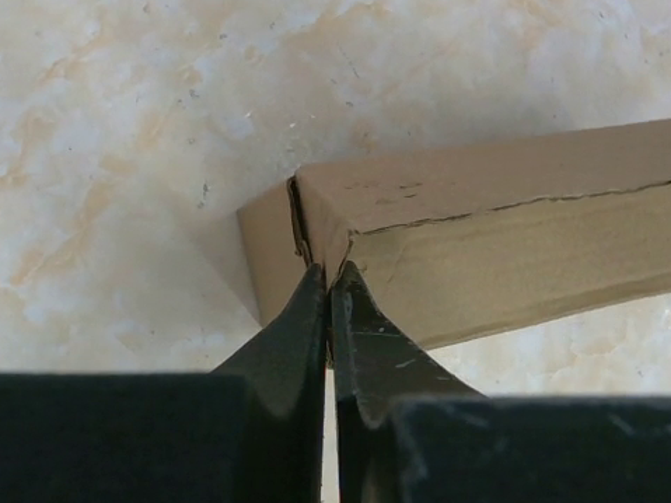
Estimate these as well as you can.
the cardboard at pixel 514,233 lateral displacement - Right by 5 centimeters.
